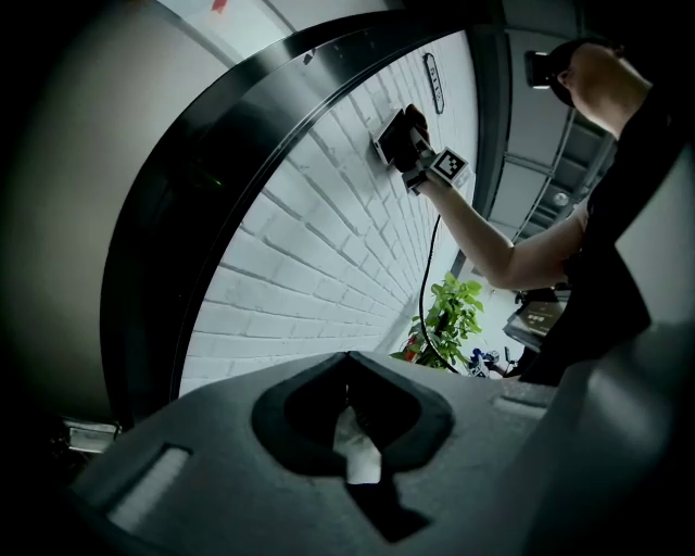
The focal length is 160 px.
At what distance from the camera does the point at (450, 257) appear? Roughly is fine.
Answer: 2.39 metres
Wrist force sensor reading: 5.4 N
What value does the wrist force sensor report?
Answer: 5.4 N
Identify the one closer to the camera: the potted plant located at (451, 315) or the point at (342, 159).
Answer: the point at (342, 159)
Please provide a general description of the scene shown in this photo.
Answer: The photo is a dark-edged, wide-angle view of an indoor space with a white brick wall and a large, dark curved frame. On the right, a person in dark clothing and a cap extends an arm toward the wall, wearing a dark glove and a device with a black-and-white square marker at the wrist. A leafy green plant is visible in the background, and part of a grey device with a dark opening fills the foreground.
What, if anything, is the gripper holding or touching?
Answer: No object can be clearly identified as held or touched by the gripper, although a pale piece is visible in the dark opening in the foreground.
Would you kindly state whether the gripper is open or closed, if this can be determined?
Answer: This cannot be determined clearly.
